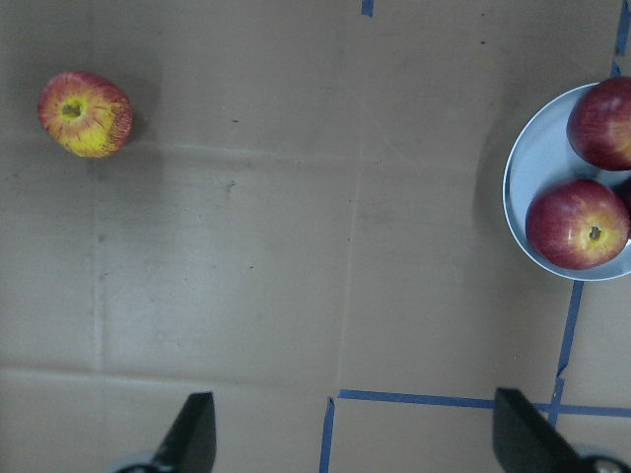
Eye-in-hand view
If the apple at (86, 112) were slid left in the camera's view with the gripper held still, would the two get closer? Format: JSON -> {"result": "no"}
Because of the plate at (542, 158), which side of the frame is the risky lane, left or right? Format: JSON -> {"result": "right"}
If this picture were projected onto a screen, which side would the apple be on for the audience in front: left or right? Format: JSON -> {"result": "left"}
